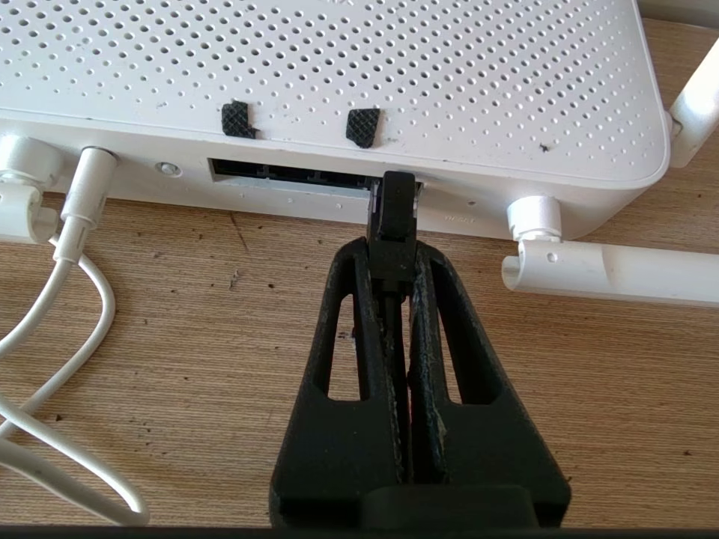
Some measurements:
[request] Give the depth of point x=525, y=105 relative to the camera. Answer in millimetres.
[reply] 130
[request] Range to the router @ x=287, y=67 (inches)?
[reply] 5.0
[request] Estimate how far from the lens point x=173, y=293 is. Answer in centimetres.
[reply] 13.8
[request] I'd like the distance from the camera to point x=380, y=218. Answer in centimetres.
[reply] 12.2
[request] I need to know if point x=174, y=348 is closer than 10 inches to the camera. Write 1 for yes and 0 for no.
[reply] 1
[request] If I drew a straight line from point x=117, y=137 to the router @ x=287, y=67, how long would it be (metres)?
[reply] 0.046
